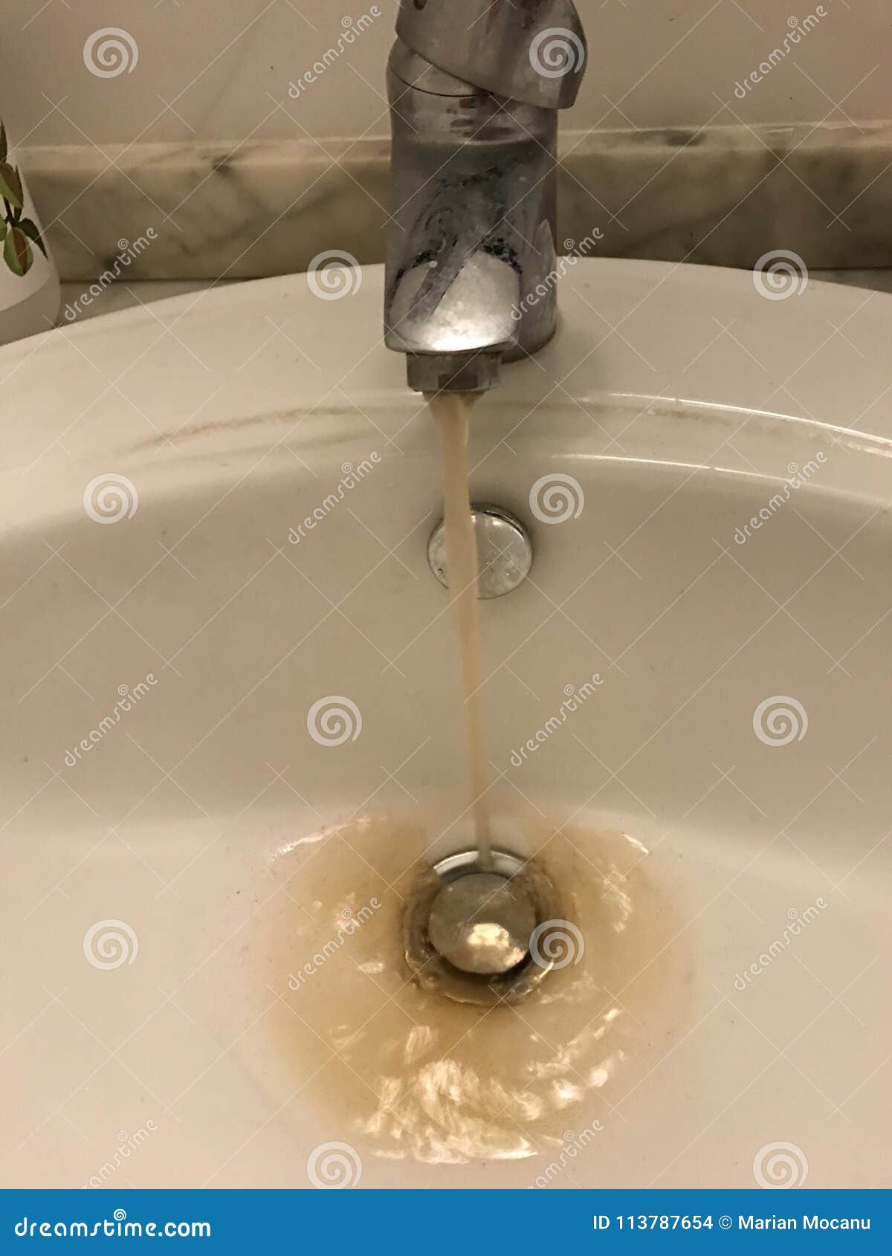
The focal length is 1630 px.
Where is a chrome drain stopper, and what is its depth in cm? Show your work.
Pixel: (478, 927)
Edges: (440, 992), (519, 859)
Size in the image = √((519 - 440)² + (992 - 859)²) = 155 px
True size ≈ 6.2 cm
Distance from the camera = focal length × true size / size in the image = 1630 × 6.2 / 155 = 65.2 cm
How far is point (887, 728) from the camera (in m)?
0.60
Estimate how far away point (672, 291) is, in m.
0.62
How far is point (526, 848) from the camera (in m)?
0.67
